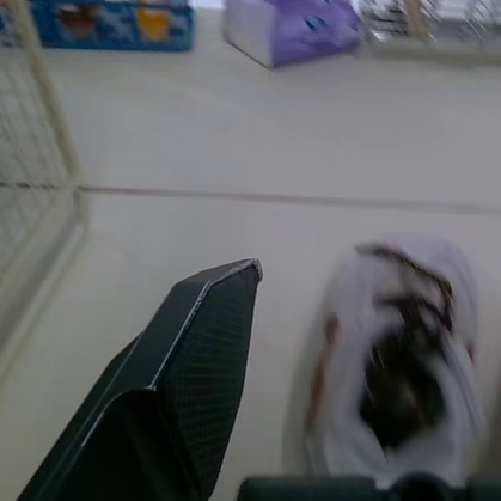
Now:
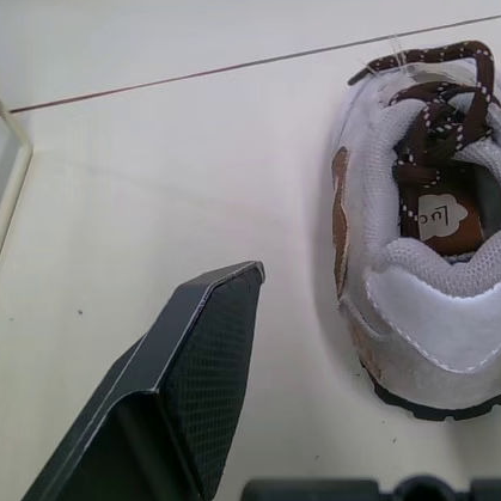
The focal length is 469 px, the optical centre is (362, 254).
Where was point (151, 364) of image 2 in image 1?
on the gripper
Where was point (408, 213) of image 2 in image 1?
[369, 396]
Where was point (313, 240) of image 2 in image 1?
[295, 377]
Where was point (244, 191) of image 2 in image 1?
hidden
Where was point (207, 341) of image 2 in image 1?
on the gripper
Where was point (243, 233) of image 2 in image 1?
hidden
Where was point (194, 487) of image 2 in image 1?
on the gripper
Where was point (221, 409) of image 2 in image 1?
on the gripper
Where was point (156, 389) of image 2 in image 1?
on the gripper
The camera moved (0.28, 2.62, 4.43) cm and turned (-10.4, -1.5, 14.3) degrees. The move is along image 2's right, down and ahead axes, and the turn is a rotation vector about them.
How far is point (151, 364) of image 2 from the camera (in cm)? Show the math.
In image 1: it moves with the camera, so can't triangulate
Depth by eye ≈ 6.4 cm
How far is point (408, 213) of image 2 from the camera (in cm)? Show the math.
In image 1: (369, 396)
Lens distortion: small
Without the rotation = (369, 396) rotated by (10.4, 1.5, -14.3) degrees = (404, 301)
Parallax in y = 301 − 213 = 88 px
Pixels from centre = 301 − 254 = 47 px
Depth = (focal length × move down − pixels from centre × move ahead) ÷ parallax = (469 × 2.62 − 47 × 4.43) ÷ 88 = (1228.78 − 208.21) ÷ 88 = 1020.57 ÷ 88 = 11.6 cm
